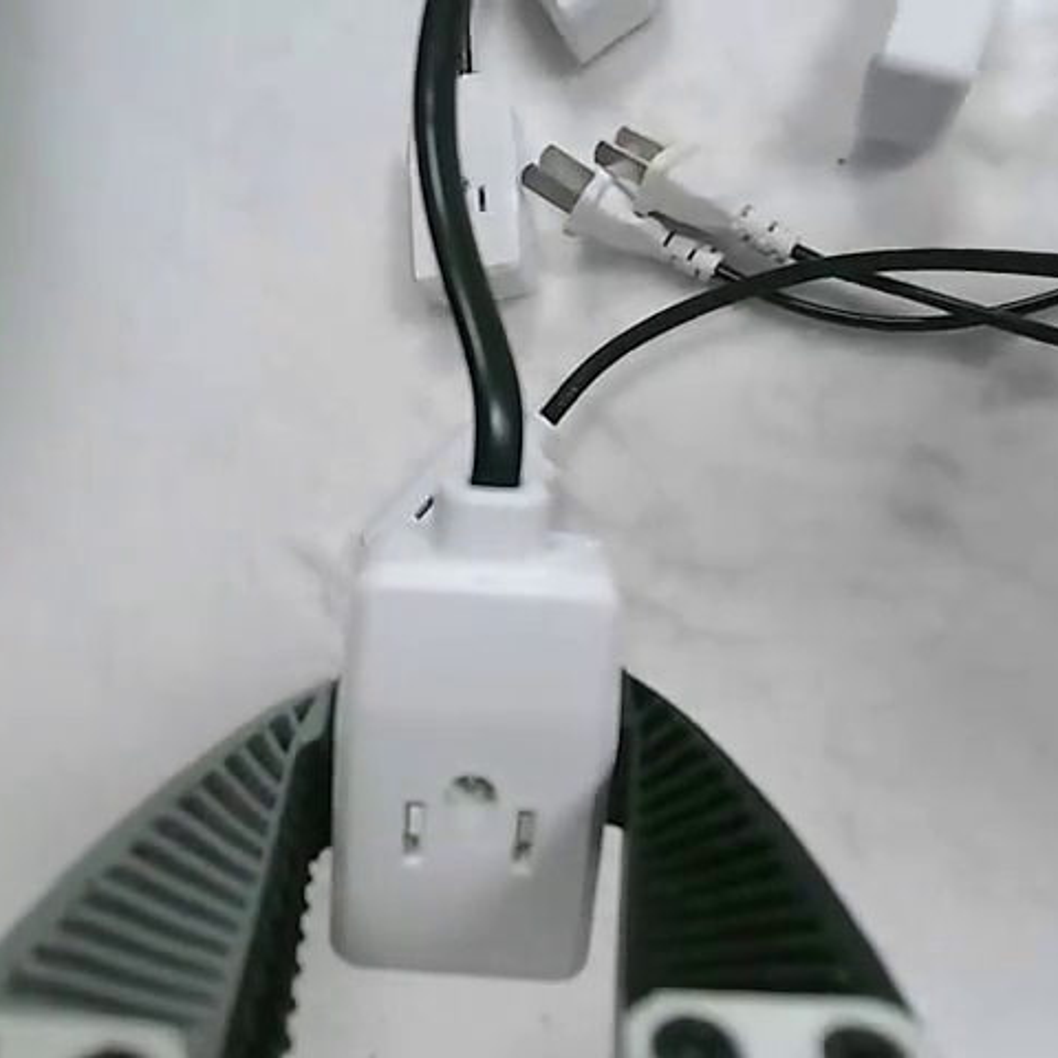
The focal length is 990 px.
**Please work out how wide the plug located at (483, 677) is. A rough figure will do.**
Probably around 3 centimeters.

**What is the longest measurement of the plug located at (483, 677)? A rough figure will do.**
Around 5 centimeters long.

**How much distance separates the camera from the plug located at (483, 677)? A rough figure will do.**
Around 11 centimeters.

